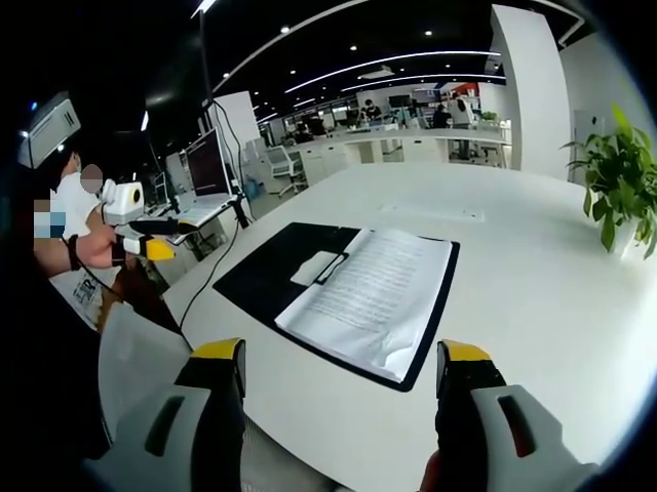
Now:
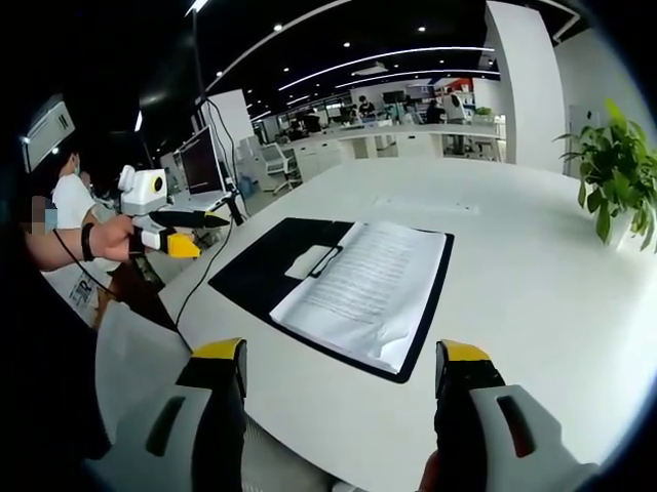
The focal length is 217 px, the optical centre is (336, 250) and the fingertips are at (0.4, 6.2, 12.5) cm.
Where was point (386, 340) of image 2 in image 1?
[391, 350]
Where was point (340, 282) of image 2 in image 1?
[346, 290]
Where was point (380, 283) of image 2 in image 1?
[386, 292]
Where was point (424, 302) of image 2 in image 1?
[429, 312]
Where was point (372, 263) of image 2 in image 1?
[378, 272]
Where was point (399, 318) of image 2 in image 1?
[404, 327]
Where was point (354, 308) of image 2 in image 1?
[360, 316]
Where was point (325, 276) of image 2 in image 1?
[331, 283]
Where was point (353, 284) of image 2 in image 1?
[359, 292]
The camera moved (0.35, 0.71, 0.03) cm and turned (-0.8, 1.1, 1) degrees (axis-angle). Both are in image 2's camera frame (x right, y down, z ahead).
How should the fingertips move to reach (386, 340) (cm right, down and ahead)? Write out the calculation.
Same point in image 1: (391, 350)
Lens distortion: small
Without the rotation = (391, 350) rotated by (0.8, -1.1, -1) degrees = (388, 345)
Shift in y = 345 - 340 = 5 px, too small to triangulate
Depth ≈ 24.2 cm
Right of the camera ≈ 6.0 cm
Down from the camera ≈ 10.9 cm
From the fingertips = (right, down, depth) - fingertips = (6.0, 10.9, 24.2) - (0.4, 6.2, 12.5) = (5.6, 4.7, 11.7) cm
Would closing now pinch that exact spot? no
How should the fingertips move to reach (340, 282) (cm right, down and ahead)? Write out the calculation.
Same point in image 1: (346, 290)
Lens distortion: small
Without the rotation = (346, 290) rotated by (0.8, -1.1, -1) degrees = (342, 287)
Shift in y = 287 - 282 = 5 px, too small to triangulate
Depth ≈ 35.0 cm
Right of the camera ≈ 0.5 cm
Down from the camera ≈ 5.1 cm
From the fingertips = (right, down, depth) - fingertips = (0.5, 5.1, 35.0) - (0.4, 6.2, 12.5) = (0.1, -1.1, 22.5) cm
Would closing now pinch that exact spot? no
